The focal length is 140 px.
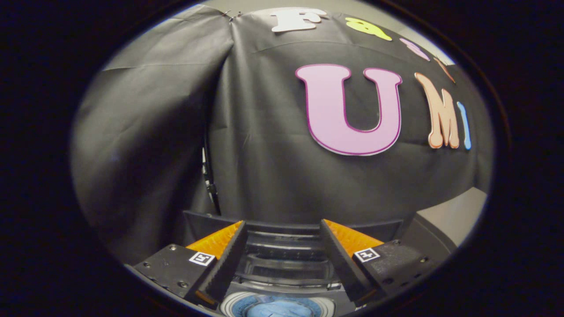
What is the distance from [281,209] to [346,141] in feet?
0.903

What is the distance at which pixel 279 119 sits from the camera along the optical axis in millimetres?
354

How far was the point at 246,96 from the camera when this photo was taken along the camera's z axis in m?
0.339

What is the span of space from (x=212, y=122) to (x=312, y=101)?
0.264m

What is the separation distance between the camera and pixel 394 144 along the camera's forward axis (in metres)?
0.299

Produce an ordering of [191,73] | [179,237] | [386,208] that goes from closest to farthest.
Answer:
[191,73]
[179,237]
[386,208]

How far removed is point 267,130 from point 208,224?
287mm

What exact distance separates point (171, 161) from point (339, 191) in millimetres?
422

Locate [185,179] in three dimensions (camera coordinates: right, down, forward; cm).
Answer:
(-24.7, 4.4, 29.2)

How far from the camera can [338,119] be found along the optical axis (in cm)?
31.9

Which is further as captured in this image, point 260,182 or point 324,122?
point 260,182

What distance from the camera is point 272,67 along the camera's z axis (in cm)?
32.0

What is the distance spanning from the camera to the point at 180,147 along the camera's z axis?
0.265 meters

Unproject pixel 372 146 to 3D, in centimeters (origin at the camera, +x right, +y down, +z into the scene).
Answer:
(22.0, -5.2, 31.3)

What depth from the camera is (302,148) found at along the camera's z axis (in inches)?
14.15

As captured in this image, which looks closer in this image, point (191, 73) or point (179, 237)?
point (191, 73)

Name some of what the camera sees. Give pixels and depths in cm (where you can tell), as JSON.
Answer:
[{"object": "raised lid", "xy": [286, 228], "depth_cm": 15.8}, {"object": "dark cable", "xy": [209, 181]}, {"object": "black cloth wall", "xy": [273, 176], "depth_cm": 38.7}]

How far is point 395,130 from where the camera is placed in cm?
28.5
